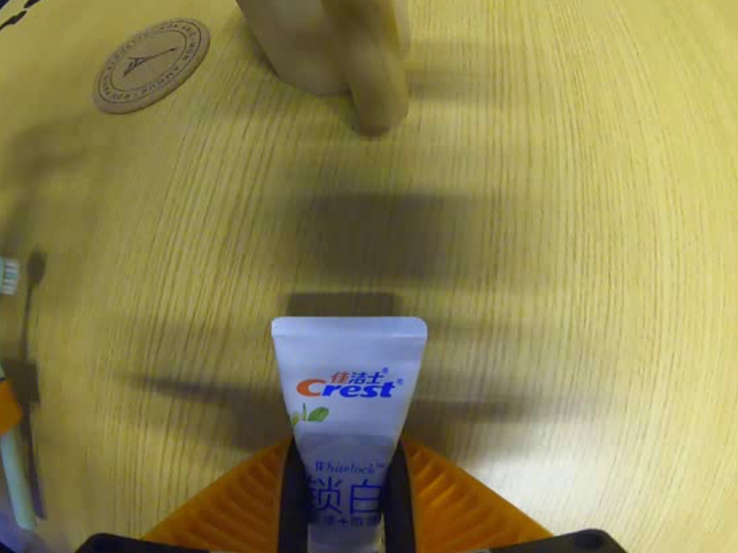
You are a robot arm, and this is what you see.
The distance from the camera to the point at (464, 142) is 172 mm.
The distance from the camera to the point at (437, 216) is 166 mm.
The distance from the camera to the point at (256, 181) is 182 mm.
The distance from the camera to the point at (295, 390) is 114 mm.
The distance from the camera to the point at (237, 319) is 168 mm.
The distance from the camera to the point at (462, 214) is 164 mm.
